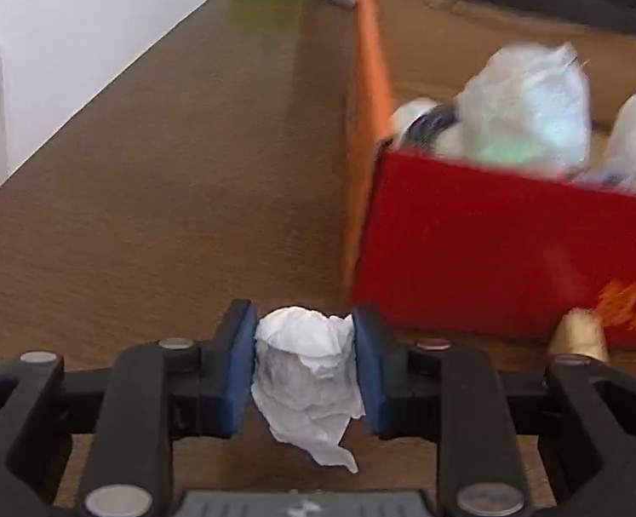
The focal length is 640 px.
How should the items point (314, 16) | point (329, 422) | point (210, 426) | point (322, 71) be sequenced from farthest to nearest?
point (314, 16)
point (322, 71)
point (329, 422)
point (210, 426)

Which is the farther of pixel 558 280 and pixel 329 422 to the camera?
pixel 558 280

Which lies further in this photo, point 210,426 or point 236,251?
point 236,251

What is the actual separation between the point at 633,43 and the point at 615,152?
0.139 metres

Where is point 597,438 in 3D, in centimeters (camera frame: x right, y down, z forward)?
(3.6, 2.4, 7.5)

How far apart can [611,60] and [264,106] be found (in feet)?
0.766

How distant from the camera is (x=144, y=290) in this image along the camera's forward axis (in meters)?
0.224

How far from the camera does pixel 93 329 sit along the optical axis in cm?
20.4

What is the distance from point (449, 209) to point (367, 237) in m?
0.028

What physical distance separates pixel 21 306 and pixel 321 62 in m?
0.301

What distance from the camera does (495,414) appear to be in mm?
83

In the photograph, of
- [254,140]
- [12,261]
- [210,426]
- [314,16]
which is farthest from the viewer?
[314,16]

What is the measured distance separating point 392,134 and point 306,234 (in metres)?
0.091

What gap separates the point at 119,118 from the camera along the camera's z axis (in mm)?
323

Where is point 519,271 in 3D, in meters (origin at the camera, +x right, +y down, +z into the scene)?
(0.067, 0.005, 0.204)

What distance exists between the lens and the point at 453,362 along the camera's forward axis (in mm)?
101

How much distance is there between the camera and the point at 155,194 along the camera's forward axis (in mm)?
272

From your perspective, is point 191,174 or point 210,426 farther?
point 191,174

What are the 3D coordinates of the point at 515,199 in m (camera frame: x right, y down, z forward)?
(0.060, -0.017, 0.186)

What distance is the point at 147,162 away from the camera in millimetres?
294

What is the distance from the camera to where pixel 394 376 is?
105mm

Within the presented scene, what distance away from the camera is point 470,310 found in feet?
0.710

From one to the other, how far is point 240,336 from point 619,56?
0.366m
